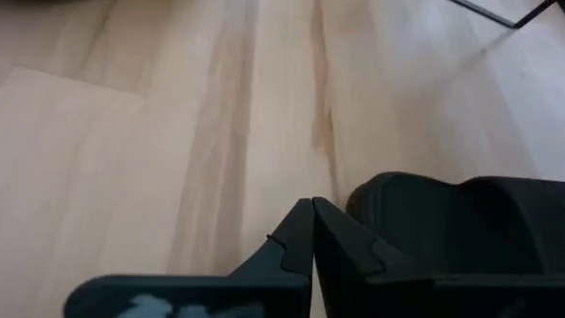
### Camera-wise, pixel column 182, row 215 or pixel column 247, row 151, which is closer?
pixel column 182, row 215

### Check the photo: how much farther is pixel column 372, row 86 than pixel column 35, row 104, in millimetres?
87

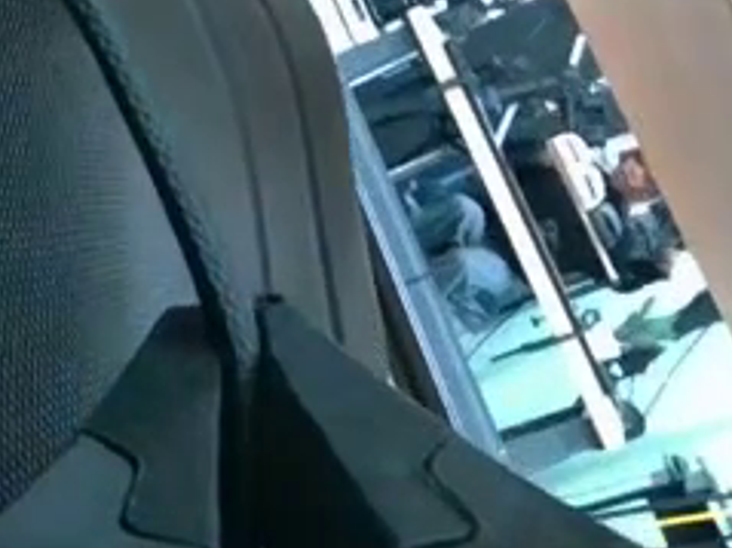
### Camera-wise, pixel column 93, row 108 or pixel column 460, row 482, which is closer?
pixel column 460, row 482

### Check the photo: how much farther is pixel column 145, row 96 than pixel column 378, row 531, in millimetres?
36

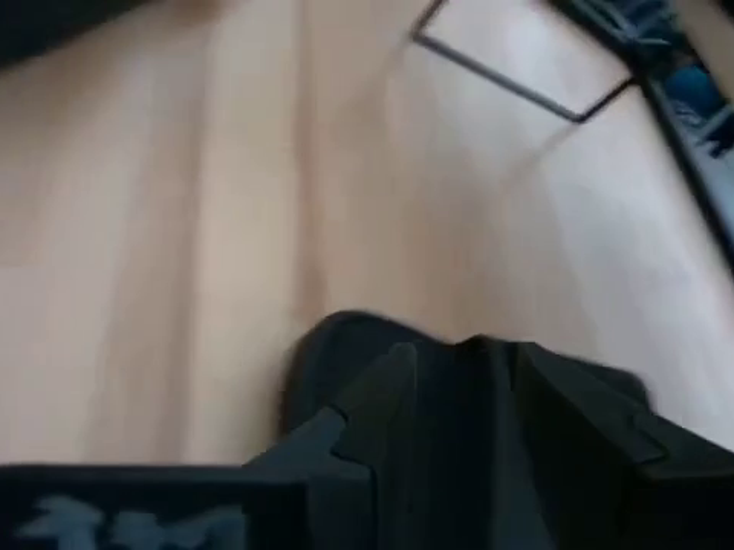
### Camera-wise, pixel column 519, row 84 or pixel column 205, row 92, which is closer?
pixel column 205, row 92

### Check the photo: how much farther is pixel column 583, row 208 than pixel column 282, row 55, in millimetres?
117

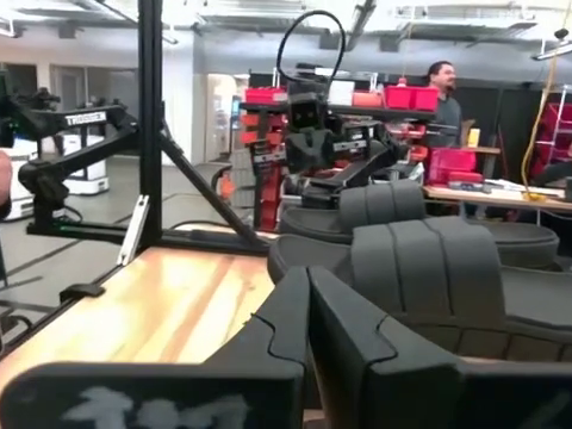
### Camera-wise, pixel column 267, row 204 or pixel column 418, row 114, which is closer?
pixel column 418, row 114

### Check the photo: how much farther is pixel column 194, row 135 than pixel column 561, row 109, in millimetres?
969

